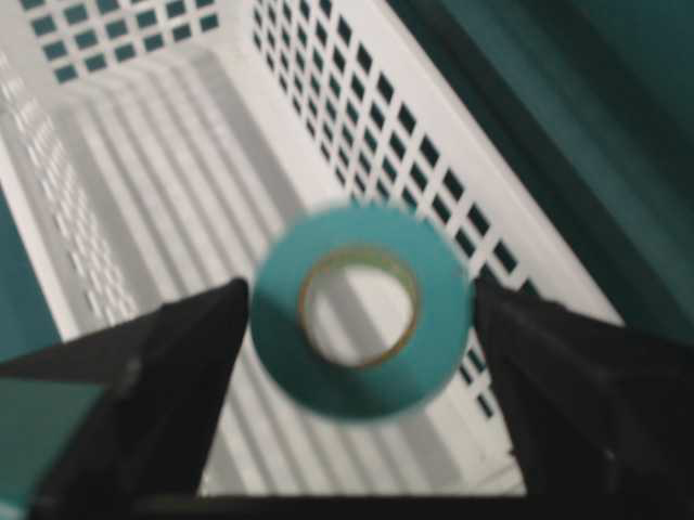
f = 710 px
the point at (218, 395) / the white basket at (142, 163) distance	24.3 cm
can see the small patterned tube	no
